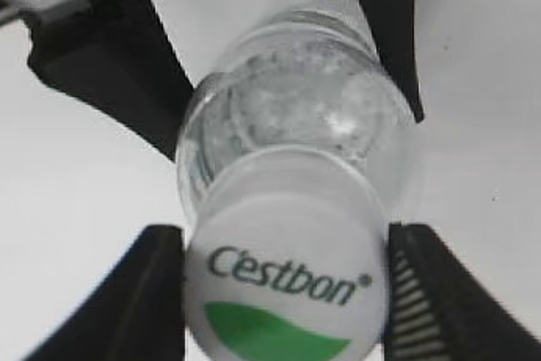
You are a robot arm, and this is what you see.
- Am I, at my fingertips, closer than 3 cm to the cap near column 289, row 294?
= Yes
